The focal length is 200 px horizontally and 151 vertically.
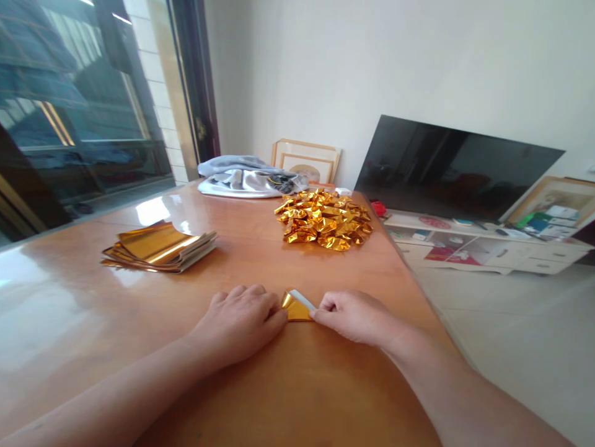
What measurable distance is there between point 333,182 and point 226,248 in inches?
49.50

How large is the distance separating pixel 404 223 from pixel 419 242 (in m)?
0.28

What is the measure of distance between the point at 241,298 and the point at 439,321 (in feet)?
1.15

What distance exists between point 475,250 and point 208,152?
7.572 feet

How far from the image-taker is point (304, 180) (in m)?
1.10

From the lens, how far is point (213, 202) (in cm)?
162.9

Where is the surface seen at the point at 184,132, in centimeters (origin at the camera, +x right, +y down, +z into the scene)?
(-59.7, -65.6, 122.1)

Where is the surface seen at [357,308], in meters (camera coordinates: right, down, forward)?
(0.079, 0.148, 0.244)

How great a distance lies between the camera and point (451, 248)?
1.67 m

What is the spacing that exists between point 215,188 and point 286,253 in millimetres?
549

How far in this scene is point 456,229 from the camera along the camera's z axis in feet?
4.40

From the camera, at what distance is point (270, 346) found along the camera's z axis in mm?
269

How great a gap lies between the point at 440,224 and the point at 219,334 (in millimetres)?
1701

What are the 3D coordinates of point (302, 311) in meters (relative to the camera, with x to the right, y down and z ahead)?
(0.011, 0.192, 0.318)

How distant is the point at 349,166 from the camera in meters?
1.41

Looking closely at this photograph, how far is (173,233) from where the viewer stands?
49.1 cm

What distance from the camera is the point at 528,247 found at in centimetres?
137.2

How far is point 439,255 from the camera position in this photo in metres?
1.57
